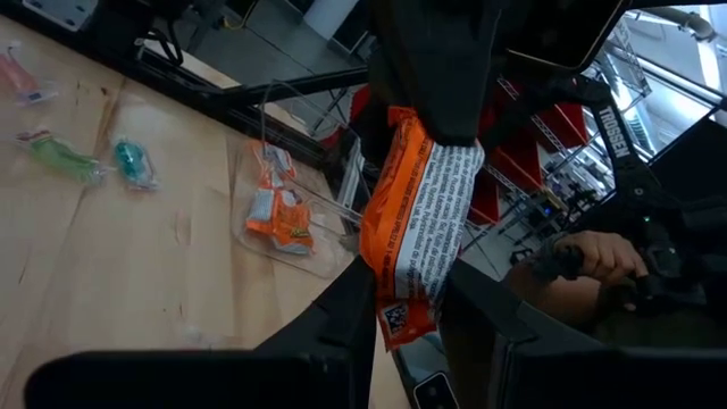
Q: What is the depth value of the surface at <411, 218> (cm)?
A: 9.3
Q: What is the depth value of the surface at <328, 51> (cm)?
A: 455.0
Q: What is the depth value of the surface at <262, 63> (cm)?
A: 325.6
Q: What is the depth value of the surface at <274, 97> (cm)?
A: 55.2
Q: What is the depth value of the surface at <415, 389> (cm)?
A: 39.9
